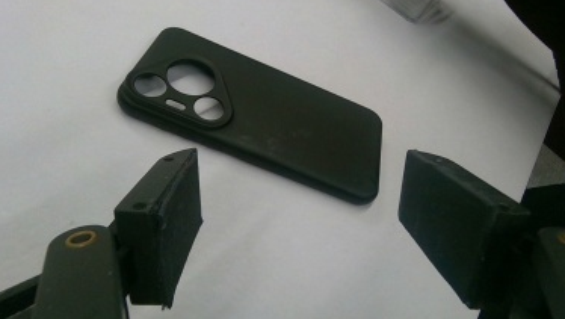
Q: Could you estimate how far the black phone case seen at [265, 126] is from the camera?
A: 200 millimetres, roughly.
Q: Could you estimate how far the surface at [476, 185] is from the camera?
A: 81 millimetres, roughly.
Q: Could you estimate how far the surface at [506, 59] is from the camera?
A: 376 millimetres, roughly.
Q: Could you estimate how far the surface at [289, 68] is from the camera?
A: 251 millimetres, roughly.
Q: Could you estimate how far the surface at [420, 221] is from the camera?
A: 97 millimetres, roughly.
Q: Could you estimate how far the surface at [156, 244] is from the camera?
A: 68 millimetres, roughly.
